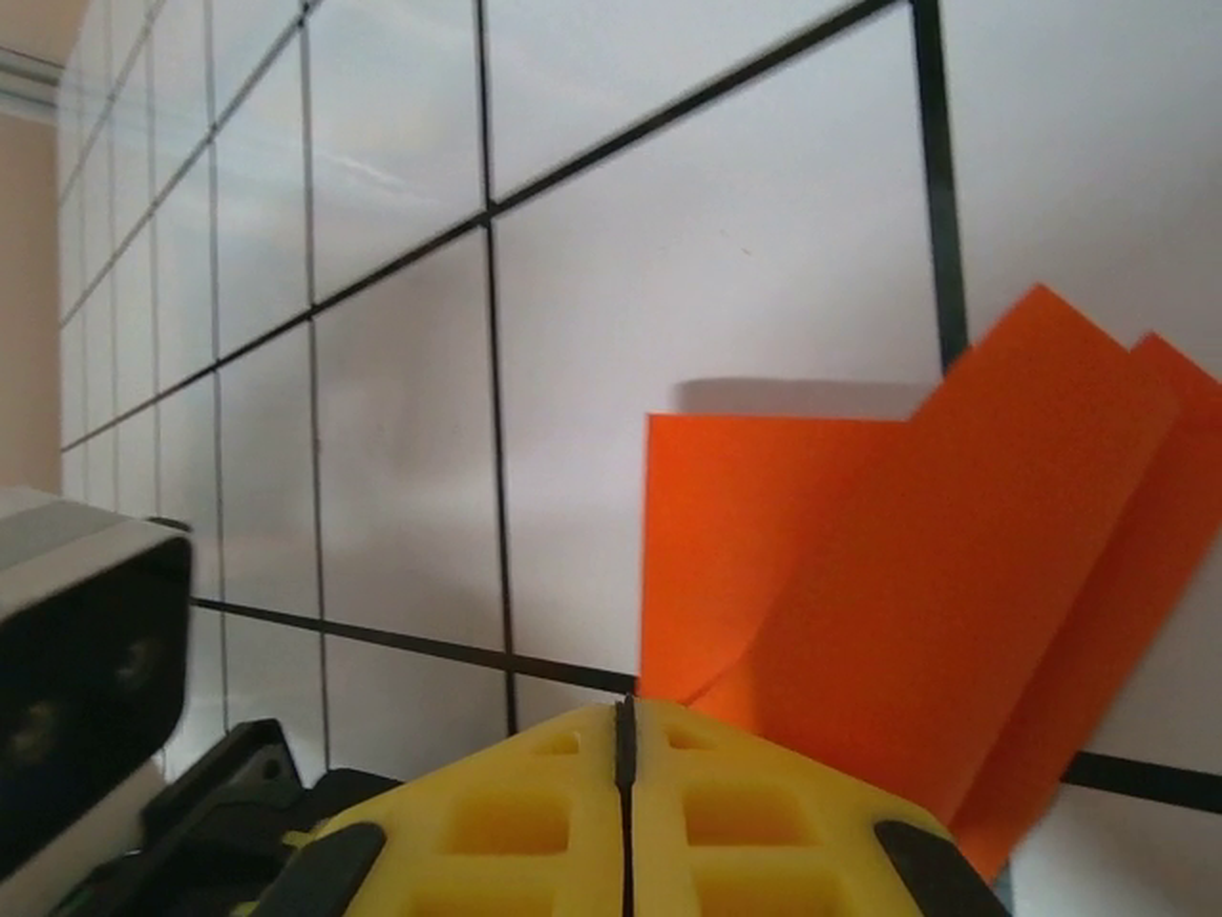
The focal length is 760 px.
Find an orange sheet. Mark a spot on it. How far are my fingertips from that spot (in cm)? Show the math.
Where the fingertips would meet: pixel (627, 745), depth ≈ 9.3 cm
Orange sheet: pixel (951, 535), depth ≈ 8.8 cm
Ahead = object depth - fingertip depth = 8.8 - 9.3 = -0.5 cm
Right of the fingertips ≈ 3.8 cm
Down from the fingertips ≈ -2.6 cm
Total distance = sqrt(ahead^2 + right^2 + down^2) = sqrt((-0.5)^2 + 3.8^2 + (-2.6)^2) = 4.6 cm
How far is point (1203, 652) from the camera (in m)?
0.077
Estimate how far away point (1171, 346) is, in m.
0.079
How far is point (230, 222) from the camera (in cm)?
30.0
